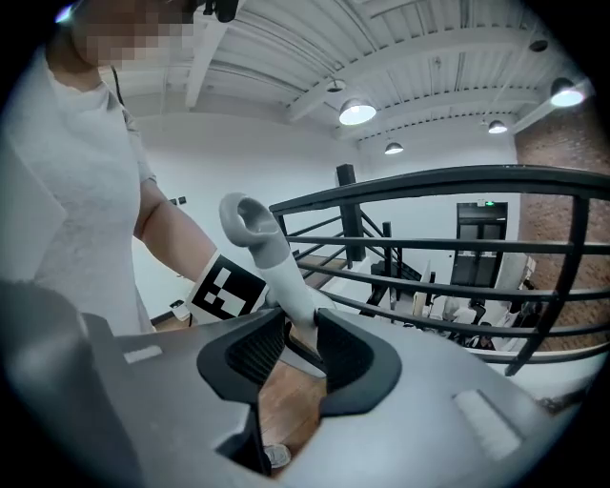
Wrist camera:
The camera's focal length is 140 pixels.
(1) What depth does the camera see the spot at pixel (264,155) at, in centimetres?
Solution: Approximately 227.4 centimetres.
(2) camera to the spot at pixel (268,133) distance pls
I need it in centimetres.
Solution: Approximately 226.9 centimetres.
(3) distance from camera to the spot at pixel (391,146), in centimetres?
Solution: Approximately 327.3 centimetres.
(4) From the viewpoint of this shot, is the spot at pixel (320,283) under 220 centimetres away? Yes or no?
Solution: Yes.
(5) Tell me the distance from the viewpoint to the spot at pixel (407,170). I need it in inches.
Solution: Approximately 156.1 inches.
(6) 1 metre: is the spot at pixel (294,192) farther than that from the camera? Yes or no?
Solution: Yes.
